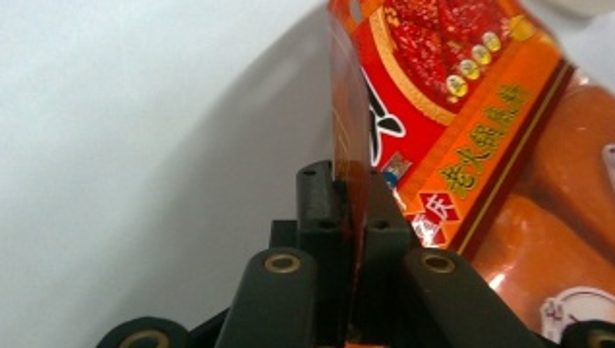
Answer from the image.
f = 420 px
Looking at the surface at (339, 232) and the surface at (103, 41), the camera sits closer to the surface at (339, 232).
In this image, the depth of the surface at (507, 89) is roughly 0.147 m.
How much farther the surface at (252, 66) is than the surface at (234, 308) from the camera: 0.099 m.
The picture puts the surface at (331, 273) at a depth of 0.081 m.
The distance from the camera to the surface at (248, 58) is 0.161 m.
